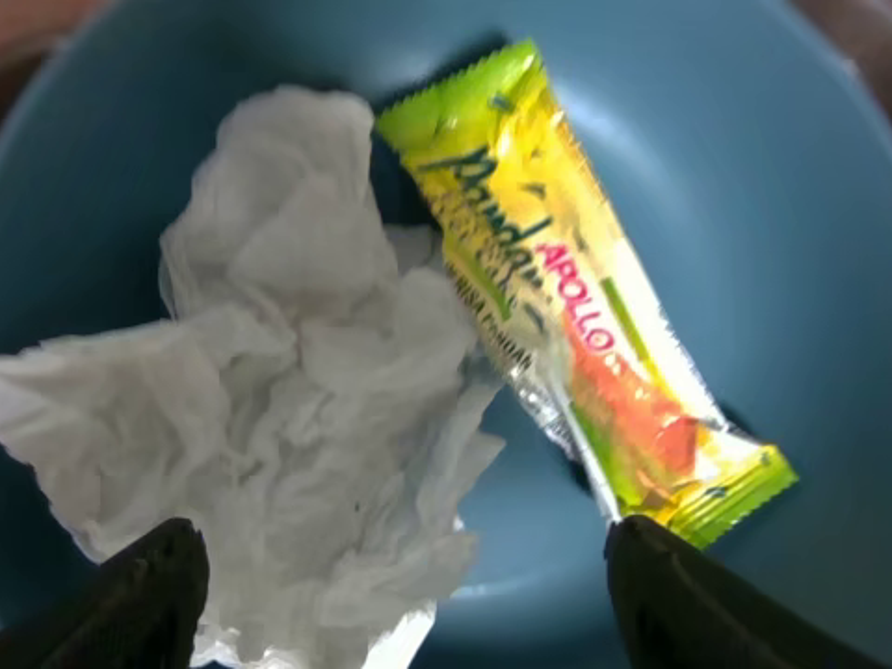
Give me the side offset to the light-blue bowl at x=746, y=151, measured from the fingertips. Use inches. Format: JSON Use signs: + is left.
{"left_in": -3.4}
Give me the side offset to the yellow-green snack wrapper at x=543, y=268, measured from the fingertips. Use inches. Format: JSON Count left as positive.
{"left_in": -1.3}
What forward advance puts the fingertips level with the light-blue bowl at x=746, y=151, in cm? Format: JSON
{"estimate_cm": 8.6}
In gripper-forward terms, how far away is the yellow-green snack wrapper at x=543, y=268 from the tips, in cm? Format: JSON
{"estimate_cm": 6.4}
